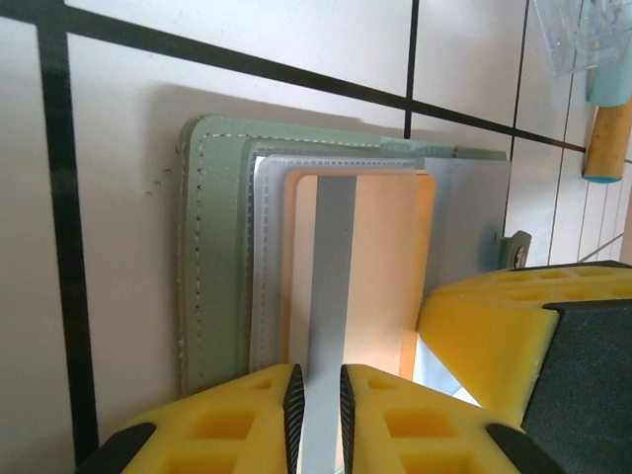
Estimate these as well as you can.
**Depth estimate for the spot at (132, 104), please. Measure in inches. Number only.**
2.6

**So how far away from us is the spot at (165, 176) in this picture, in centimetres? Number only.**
7.3

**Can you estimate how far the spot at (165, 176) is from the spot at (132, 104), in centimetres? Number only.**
1.3

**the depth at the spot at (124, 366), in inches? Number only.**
2.9

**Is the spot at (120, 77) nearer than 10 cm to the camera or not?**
yes

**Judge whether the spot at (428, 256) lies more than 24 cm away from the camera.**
no

